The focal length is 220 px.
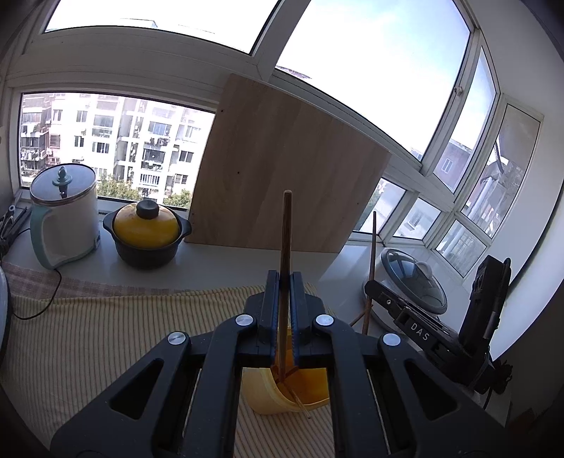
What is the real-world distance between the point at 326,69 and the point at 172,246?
600 millimetres

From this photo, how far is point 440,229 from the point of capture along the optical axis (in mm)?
1399

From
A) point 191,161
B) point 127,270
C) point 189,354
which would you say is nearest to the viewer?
point 189,354

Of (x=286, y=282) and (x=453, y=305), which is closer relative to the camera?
(x=286, y=282)

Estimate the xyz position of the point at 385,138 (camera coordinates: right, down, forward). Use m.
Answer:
(0.386, -0.313, 0.705)

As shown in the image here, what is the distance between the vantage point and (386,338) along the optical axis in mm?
64

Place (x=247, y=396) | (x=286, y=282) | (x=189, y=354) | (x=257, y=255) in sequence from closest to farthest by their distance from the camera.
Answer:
1. (x=189, y=354)
2. (x=286, y=282)
3. (x=247, y=396)
4. (x=257, y=255)

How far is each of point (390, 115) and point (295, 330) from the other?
85.2 cm

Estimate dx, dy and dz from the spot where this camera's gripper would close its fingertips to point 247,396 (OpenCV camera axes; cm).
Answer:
(-5.4, 23.1, 12.0)

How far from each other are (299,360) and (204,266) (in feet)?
1.499

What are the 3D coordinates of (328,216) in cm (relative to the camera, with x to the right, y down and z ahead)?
(14.4, -2.1, 66.8)

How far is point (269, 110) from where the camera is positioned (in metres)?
0.422

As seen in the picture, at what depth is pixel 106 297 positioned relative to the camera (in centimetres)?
28.2

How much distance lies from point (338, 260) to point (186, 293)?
543mm

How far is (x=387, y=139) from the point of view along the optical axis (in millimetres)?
712

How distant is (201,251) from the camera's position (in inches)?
20.19

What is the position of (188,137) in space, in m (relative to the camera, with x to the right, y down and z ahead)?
(-0.234, -0.213, 0.477)

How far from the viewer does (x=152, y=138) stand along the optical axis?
0.437 m

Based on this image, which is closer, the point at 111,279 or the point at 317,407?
the point at 317,407

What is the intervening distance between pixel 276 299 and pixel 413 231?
1.551m

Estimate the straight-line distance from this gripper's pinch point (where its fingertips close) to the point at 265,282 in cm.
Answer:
40.6

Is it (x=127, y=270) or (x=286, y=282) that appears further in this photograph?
(x=127, y=270)

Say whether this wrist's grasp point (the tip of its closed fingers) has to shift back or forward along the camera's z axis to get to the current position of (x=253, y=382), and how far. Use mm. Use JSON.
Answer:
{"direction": "forward", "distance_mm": 102}

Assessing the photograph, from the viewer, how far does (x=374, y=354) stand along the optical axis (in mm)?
63

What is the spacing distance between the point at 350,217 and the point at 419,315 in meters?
0.581

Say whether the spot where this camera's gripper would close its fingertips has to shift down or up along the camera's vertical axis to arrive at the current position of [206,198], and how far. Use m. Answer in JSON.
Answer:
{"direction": "up", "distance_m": 0.089}

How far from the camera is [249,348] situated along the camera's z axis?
68 mm
